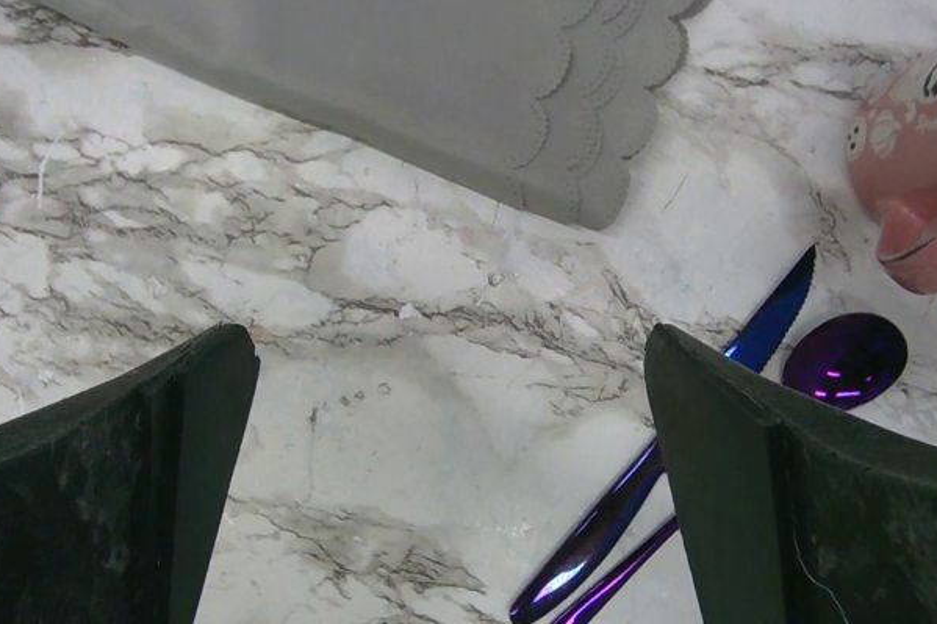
fingertips to the grey placemat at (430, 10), forward component along the gripper's pointing direction only in inches? -> 8.2 inches
Question for the scene: gripper goes 2 inches ahead in its facing direction — is the purple spoon at (845, 362) still beyond it? (yes/no) -> yes
Is the purple spoon at (845, 362) left or right of the robot hand? -> right
Left or right of the claw is the knife at (579, 554)? -> right
Does the end effector need a leftward or rightward shift to align with the grey placemat? -> left
